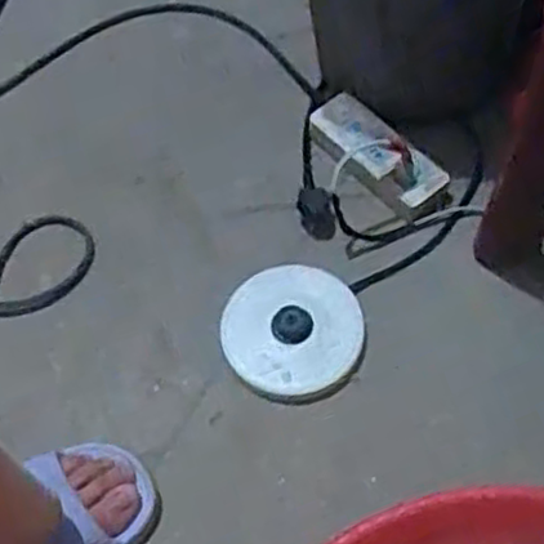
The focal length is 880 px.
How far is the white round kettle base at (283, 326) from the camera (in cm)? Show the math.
Edges: (218, 334), (366, 334)
True size ≈ 13.3 cm
Size in the image = 366 - 218 = 148 px
Distance = focal length * true size / size in the image = 880 * 13.3 / 148 = 79.1 cm
